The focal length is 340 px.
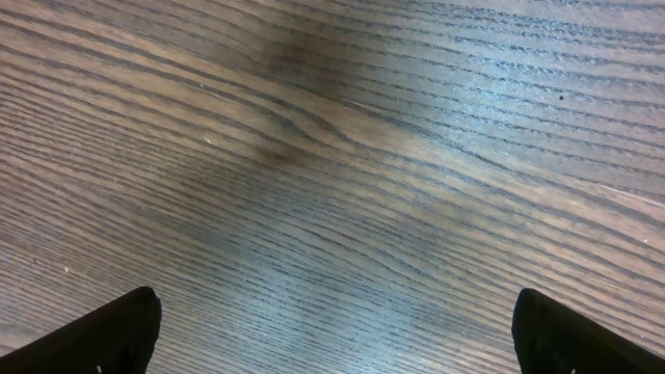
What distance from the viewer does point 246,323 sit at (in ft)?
0.533

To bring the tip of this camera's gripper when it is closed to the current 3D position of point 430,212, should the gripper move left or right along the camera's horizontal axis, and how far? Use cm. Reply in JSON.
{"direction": "right", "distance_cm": 4.1}

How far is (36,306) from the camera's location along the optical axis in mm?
175

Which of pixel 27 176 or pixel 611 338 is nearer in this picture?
pixel 611 338

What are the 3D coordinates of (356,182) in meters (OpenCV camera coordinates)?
(0.010, -0.002, 0.141)

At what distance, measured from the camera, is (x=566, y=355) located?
70mm

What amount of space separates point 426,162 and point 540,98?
48mm

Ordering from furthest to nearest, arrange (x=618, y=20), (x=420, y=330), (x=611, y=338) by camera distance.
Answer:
(x=420, y=330) > (x=618, y=20) > (x=611, y=338)

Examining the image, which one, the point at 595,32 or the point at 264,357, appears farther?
the point at 264,357

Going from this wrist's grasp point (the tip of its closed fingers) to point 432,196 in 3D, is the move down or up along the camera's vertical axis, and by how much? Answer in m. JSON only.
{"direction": "up", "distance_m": 0.030}

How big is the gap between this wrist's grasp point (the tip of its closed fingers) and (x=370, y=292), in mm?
60

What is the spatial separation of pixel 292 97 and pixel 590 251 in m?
0.137

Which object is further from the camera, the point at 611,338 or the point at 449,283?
the point at 449,283

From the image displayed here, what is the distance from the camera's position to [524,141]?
130mm

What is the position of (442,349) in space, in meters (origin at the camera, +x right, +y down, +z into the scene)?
(0.050, 0.074, 0.154)

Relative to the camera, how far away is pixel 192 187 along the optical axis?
149 millimetres

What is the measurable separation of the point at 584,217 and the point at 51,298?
0.253 metres

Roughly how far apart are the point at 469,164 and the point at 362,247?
2.21 inches

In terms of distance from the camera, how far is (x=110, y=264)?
16.3cm

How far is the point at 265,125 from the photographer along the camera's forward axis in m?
0.139

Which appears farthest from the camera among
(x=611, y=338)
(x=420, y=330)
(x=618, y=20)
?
(x=420, y=330)

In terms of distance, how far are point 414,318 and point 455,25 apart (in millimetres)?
123

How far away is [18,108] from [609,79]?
0.799ft

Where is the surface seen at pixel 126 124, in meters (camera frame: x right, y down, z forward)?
(-0.090, -0.028, 0.146)

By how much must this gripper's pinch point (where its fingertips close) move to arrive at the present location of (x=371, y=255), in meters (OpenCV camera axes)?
(0.018, -0.005, 0.052)

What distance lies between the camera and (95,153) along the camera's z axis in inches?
5.93

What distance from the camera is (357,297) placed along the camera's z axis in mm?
153
